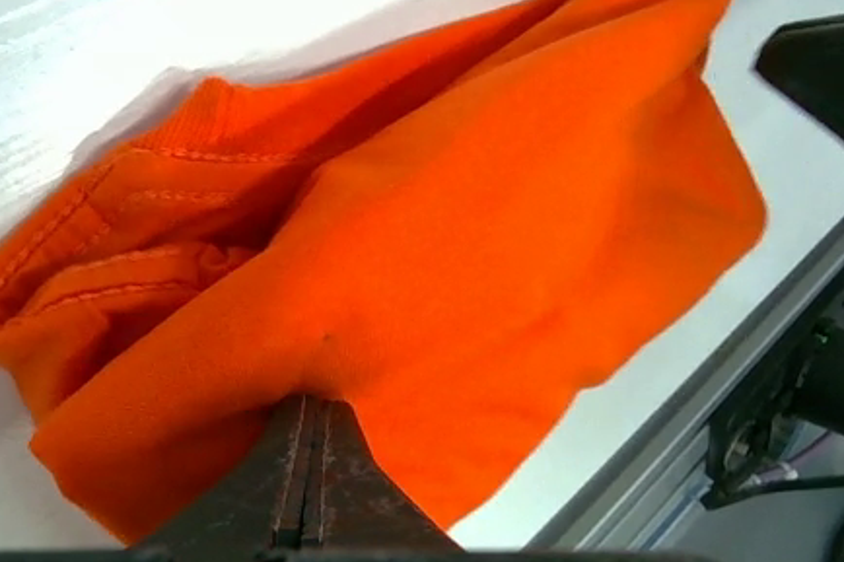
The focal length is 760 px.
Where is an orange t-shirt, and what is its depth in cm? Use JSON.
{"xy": [430, 234], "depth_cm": 15.2}
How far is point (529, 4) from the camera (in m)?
0.200
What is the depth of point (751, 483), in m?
0.465
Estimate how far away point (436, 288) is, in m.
0.154
